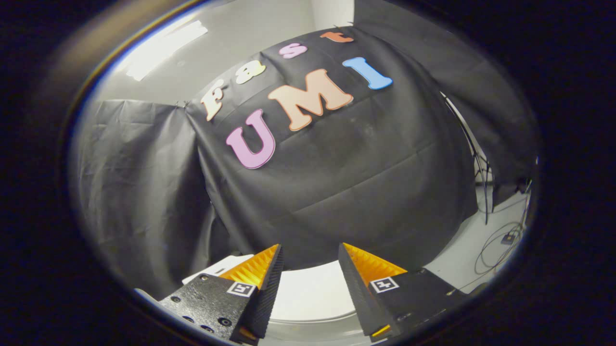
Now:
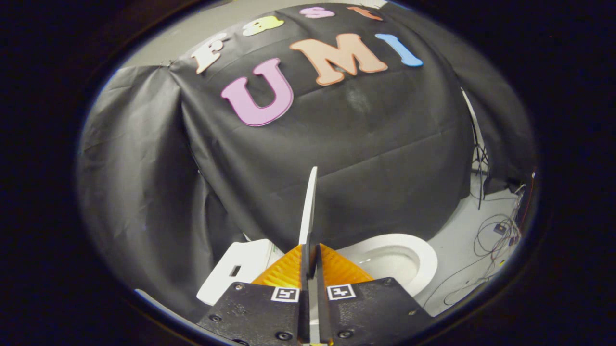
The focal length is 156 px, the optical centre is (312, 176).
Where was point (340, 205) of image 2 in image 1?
[318, 233]
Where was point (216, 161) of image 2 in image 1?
[224, 195]
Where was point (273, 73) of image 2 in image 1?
[259, 123]
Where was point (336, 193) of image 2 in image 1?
[314, 224]
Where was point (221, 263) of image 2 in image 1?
[213, 266]
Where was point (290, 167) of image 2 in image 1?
[279, 201]
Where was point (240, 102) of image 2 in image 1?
[239, 148]
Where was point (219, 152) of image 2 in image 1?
[227, 188]
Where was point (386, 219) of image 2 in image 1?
[367, 247]
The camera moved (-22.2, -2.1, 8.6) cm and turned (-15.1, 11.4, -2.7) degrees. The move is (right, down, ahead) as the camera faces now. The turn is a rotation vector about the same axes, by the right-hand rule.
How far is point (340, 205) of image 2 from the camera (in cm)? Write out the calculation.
Same point in image 1: (318, 233)
Lens distortion: too large to triangulate
Depth by eye ≈ 59.6 cm
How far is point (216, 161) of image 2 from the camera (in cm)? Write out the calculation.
Same point in image 1: (224, 195)
Lens distortion: too large to triangulate
Depth by eye ≈ 55.4 cm
